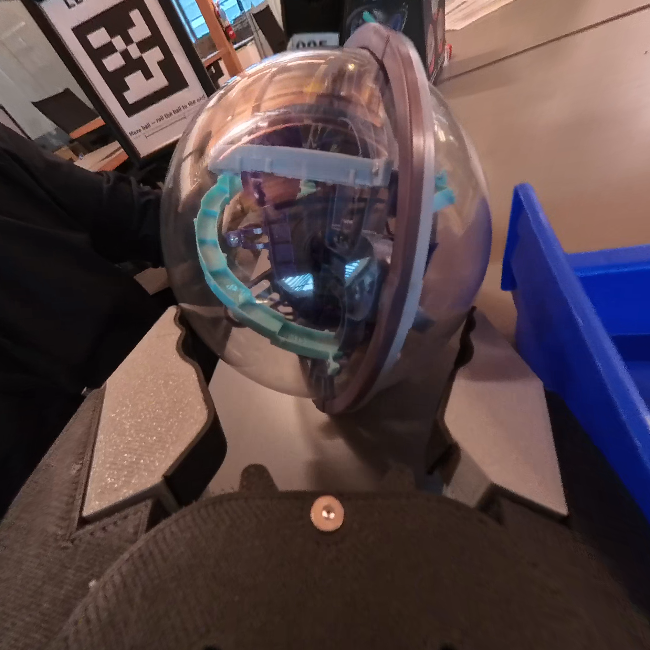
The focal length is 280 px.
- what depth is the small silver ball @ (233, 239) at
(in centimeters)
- About 9.3cm.
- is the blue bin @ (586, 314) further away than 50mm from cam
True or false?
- True.
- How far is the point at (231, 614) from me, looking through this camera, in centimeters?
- About 4.0cm.
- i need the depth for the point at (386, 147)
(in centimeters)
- About 8.1cm.
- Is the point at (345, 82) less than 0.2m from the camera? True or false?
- True.
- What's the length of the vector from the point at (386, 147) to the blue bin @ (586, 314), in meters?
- About 0.069m.
